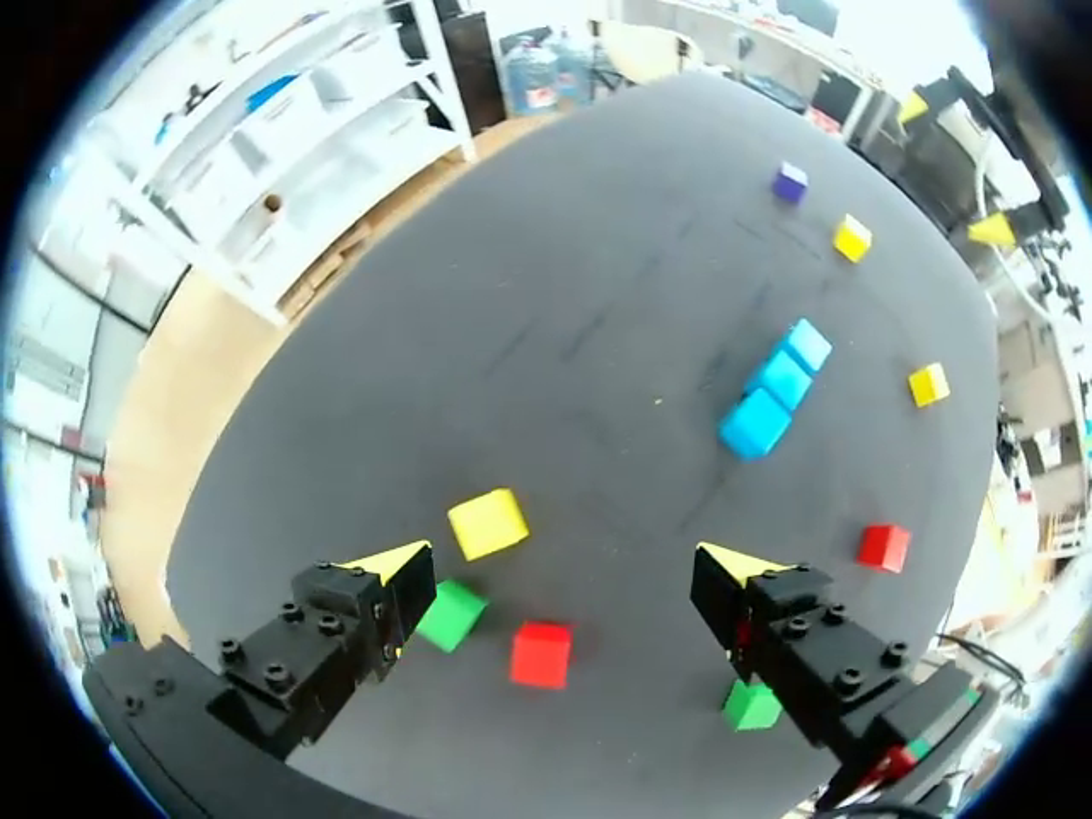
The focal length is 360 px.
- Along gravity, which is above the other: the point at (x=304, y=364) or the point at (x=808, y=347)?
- The point at (x=808, y=347) is higher.
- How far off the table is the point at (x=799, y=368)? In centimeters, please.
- It's 2.8 cm up.
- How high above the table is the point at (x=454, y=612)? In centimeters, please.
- It's 2.7 cm up.
